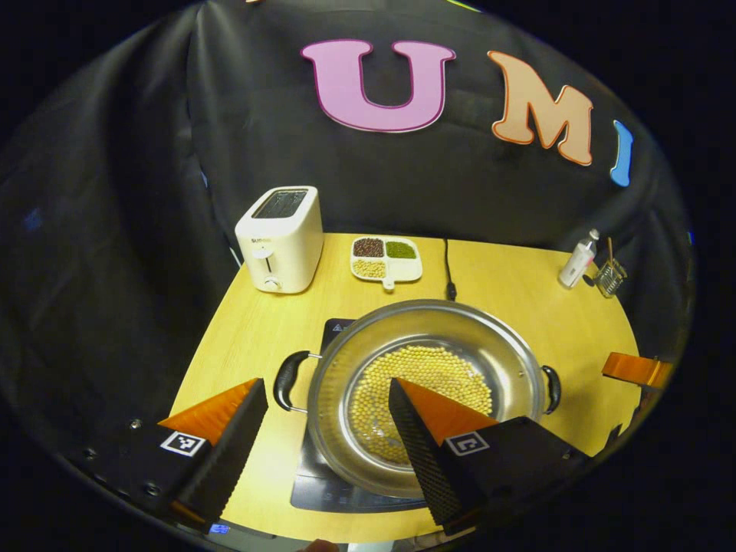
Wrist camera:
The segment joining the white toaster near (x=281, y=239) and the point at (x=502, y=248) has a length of 0.587 meters.
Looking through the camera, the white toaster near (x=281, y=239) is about 0.389 meters away.
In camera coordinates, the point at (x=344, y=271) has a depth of 0.543 meters.
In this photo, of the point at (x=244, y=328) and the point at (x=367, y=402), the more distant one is the point at (x=244, y=328).
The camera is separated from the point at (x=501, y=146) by 0.417 meters.
